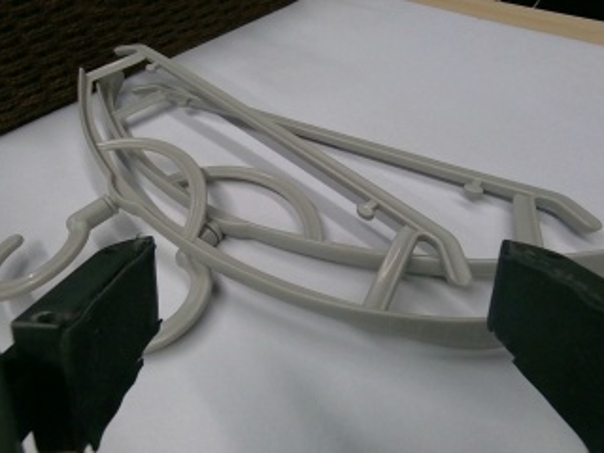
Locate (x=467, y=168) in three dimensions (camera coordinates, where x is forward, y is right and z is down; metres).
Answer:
(0.258, 0.102, -0.036)

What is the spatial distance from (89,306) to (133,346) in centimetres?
1.7

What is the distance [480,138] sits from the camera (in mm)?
277

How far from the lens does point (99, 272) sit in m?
0.073

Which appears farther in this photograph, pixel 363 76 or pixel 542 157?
pixel 363 76

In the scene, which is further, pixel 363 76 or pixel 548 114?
pixel 363 76

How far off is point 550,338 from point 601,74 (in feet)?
1.054

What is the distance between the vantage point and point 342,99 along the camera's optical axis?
0.328 m

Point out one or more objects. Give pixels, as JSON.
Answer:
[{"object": "hangers", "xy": [308, 189]}]

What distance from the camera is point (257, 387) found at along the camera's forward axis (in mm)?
176

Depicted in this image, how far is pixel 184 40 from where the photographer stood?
1.356 ft

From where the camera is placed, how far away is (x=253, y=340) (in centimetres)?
19.2

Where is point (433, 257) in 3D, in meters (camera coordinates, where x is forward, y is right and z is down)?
(0.200, 0.063, 0.015)

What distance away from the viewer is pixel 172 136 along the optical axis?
0.318m

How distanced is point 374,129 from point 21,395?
0.272 m

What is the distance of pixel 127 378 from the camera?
7.6 cm

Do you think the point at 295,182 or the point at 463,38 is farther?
the point at 463,38

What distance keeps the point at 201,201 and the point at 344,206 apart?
8.5 centimetres
